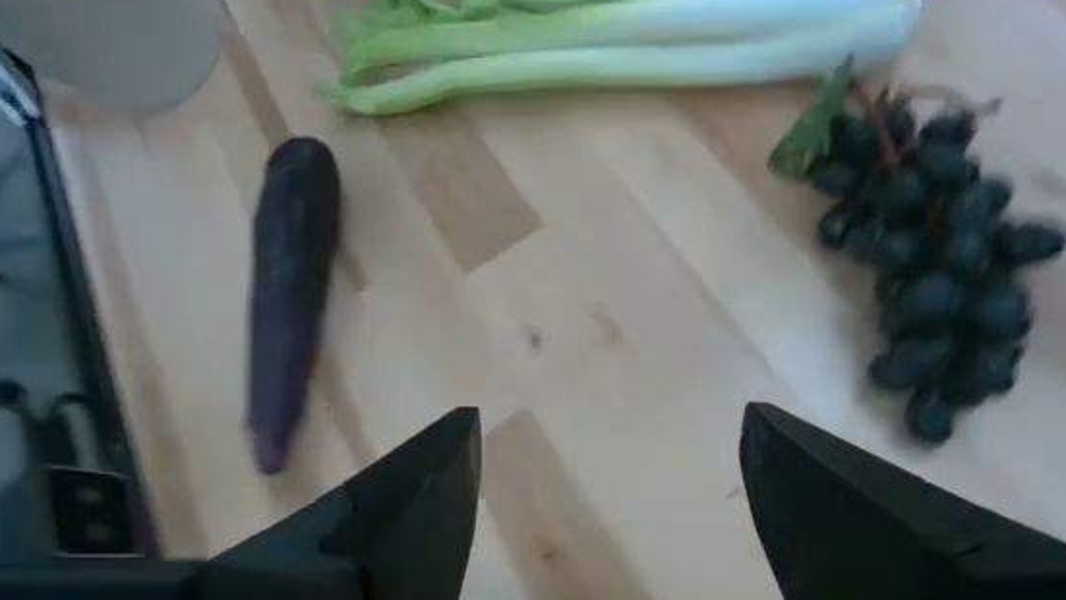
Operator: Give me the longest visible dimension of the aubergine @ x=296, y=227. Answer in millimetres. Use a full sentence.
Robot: The longest measurement of the aubergine @ x=296, y=227 is around 161 mm.
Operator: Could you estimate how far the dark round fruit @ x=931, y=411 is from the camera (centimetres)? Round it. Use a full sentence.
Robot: Seen from the camera, the dark round fruit @ x=931, y=411 lies at a depth of 23 cm.
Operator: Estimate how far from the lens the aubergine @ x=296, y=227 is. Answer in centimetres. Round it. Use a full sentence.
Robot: From where the picture was taken, the aubergine @ x=296, y=227 is about 30 cm away.
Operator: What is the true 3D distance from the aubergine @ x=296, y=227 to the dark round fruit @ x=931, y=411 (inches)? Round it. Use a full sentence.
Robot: The vector from the aubergine @ x=296, y=227 to the dark round fruit @ x=931, y=411 has a length of 11 in.
